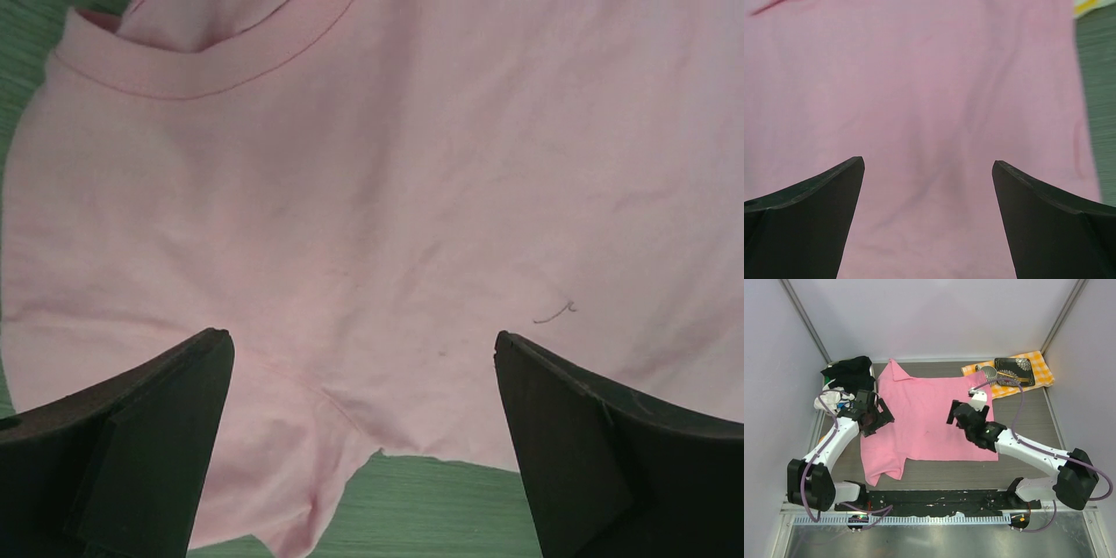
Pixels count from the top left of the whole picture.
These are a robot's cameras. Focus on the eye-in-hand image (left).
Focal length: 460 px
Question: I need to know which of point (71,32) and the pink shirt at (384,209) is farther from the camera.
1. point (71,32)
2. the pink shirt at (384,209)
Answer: 2

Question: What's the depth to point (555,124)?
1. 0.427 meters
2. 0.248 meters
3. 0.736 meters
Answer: 2

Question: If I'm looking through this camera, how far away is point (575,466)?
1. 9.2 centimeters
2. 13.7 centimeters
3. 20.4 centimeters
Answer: 1

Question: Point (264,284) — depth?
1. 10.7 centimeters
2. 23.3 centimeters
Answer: 2

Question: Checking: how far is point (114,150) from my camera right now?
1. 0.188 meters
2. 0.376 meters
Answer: 1

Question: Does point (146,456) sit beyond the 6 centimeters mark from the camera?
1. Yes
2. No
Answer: 1

